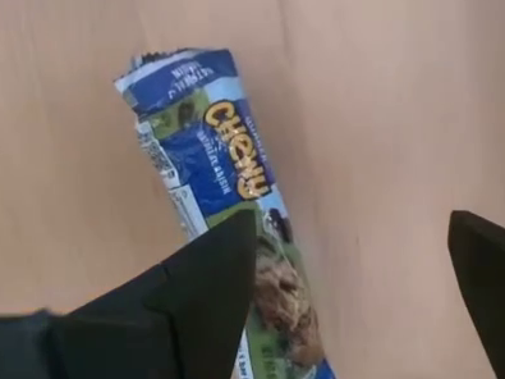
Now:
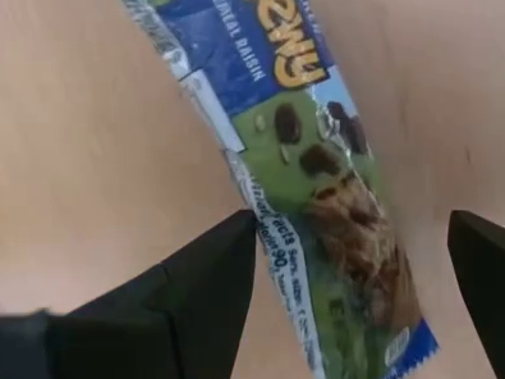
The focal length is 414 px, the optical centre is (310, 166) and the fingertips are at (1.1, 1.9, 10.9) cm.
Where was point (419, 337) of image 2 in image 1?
[322, 373]
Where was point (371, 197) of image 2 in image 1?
[293, 272]
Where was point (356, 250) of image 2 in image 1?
[281, 309]
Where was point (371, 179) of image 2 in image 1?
[294, 260]
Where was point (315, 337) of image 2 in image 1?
[250, 375]
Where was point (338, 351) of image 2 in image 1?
out of view
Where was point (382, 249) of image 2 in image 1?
[300, 308]
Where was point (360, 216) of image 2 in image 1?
[286, 285]
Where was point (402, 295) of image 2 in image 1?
[312, 340]
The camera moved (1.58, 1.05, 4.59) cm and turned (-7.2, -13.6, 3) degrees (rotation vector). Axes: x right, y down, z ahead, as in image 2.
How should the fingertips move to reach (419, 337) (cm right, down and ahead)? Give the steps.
Match in image 1: (322, 373)
Lens distortion: small, but the shift is too small to rely on once the turn is undone
Depth by eye ≈ 11.1 cm
Right of the camera = (x − centre x) × depth ÷ focal length = (419 − 310) × 11.1 ÷ 414 = 2.9 cm
Down from the camera = (y − centre y) × depth ÷ focal length = (337 − 166) × 11.1 ÷ 414 = 4.6 cm
From the fingertips = (right, down, depth) − fingertips = (2.9, 4.6, 11.1) − (1.1, 1.9, 10.9) = (1.8, 2.7, 0.2) cm
Would the fingertips close on that exact spot? no
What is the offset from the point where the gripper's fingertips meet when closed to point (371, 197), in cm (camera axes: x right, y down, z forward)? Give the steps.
Match in image 1: (293, 272)
Lens distortion: small
With the camera's turn undone = (293, 272) rotated by (7.2, 13.6, -3) degrees = (396, 218)
Shift in x = 396 − 371 = 25 px
Pixels from centre = 396 − 310 = 86 px
Depth = (focal length × move right − pixels from centre × move ahead) ÷ shift = (414 × 1.58 − 86 × 4.59) ÷ 25 = (654.12 − 394.74) ÷ 25 = 259.38 ÷ 25 = 10.4 cm
Right of the camera = (x − centre x) × depth ÷ focal length = (371 − 310) × 10.4 ÷ 414 = 1.5 cm
Down from the camera = (y − centre y) × depth ÷ focal length = (197 − 166) × 10.4 ÷ 414 = 0.8 cm
From the fingertips = (right, down, depth) − fingertips = (1.5, 0.8, 10.4) − (1.1, 1.9, 10.9) = (0.4, -1.1, -0.5) cm
Would the fingertips close on that exact spot? maybe
